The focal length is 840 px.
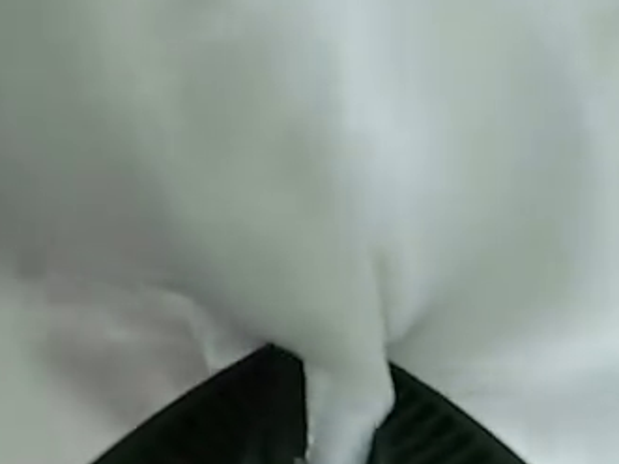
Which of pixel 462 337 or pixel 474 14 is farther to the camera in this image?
pixel 462 337

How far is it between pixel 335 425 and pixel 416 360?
0.017 m

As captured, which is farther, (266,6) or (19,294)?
(19,294)

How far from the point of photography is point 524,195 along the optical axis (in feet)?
0.395

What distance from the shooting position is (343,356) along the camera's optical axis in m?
0.126

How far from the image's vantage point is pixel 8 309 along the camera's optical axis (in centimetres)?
13.1

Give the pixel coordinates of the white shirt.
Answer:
(365,158)

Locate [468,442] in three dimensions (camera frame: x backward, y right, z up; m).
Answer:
(-0.107, 0.020, -0.027)

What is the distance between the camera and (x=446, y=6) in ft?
0.353

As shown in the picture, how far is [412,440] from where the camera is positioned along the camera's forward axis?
10.8cm

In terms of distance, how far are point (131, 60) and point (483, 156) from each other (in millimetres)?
49

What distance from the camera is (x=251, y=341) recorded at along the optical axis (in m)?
0.130

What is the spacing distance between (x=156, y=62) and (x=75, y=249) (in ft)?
0.105

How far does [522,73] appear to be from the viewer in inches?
4.40

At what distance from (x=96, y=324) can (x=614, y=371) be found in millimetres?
83

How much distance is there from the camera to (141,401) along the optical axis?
0.137 m

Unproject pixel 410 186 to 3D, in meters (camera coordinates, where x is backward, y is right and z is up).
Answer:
(-0.118, 0.014, 0.006)
